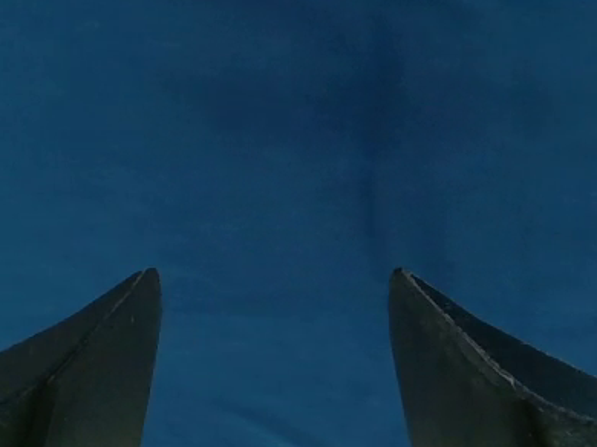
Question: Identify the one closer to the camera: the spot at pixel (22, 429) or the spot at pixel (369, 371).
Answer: The spot at pixel (22, 429).

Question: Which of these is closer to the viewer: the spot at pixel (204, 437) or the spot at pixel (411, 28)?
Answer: The spot at pixel (411, 28).

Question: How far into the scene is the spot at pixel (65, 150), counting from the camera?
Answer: 22.1 cm.

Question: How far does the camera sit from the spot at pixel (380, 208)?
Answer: 22.3 cm.

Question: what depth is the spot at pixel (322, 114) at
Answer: 20.7 cm.

